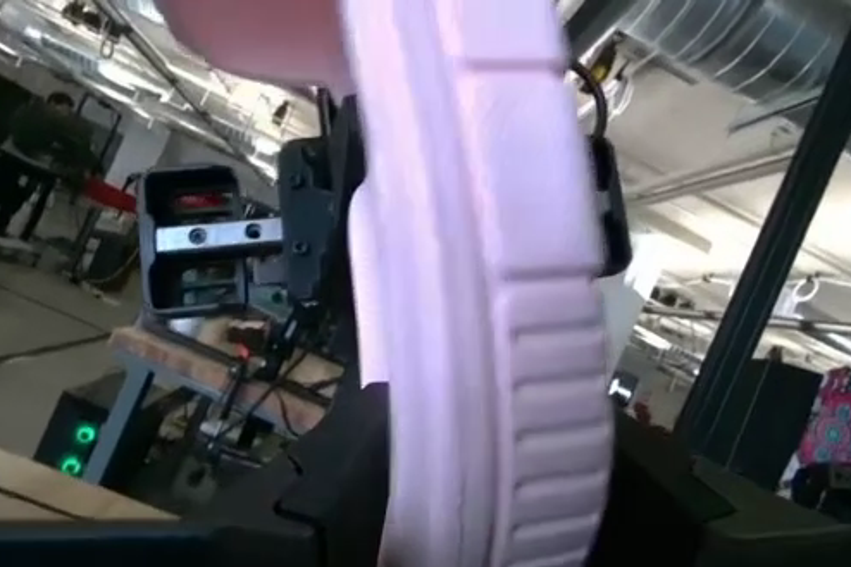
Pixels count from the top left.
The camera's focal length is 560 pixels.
(1) Sideways and up-down adjustment to point the claw at the pink slide at (x=476, y=311)?
A. left 0.2 inches; up 1.3 inches
B. left 0.2 inches; down 1.3 inches
Solution: A
